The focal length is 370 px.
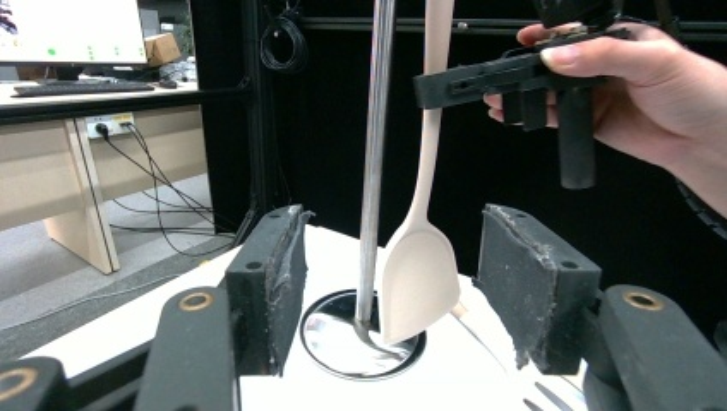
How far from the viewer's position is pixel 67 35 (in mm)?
1507

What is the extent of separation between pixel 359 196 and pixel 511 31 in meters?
0.722

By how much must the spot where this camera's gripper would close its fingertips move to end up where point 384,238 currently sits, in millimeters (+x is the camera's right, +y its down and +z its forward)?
(76, 118, 1260)

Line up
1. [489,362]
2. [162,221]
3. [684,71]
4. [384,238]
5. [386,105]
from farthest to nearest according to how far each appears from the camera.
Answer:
[162,221] → [384,238] → [489,362] → [386,105] → [684,71]

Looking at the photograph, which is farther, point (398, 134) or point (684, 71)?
point (398, 134)

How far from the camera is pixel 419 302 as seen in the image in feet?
0.998

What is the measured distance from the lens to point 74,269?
5.318 feet

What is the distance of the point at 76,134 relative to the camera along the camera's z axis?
1.344 m

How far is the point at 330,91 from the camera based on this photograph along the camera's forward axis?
1.281m

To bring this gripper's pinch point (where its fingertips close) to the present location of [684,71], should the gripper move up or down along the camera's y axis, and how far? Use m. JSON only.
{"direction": "up", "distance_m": 0.085}

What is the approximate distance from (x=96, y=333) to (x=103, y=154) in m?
1.272

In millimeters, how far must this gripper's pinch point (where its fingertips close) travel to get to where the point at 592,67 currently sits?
189

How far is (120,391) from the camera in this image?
6.2 centimetres

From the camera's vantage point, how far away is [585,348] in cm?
6.9

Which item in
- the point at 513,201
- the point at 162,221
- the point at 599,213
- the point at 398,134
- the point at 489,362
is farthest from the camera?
the point at 162,221

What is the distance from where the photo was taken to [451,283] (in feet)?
1.022

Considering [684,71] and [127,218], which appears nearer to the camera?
[684,71]

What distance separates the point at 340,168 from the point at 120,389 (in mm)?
1326

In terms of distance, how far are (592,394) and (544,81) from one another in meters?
0.217

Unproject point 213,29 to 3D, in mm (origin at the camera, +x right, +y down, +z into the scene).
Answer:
(-502, -595, 1253)

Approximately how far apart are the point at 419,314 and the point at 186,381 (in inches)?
10.74

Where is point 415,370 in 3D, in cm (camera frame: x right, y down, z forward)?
(5.7, 17.4, 38.8)

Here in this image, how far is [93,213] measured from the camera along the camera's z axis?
4.866ft

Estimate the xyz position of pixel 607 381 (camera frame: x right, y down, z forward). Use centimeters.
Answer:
(4.2, 3.0, 6.3)

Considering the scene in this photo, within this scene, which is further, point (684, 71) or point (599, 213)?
point (599, 213)

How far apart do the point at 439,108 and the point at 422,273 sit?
12.9 cm

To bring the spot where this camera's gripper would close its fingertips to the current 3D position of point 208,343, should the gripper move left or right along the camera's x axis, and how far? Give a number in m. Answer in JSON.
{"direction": "left", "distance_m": 0.035}
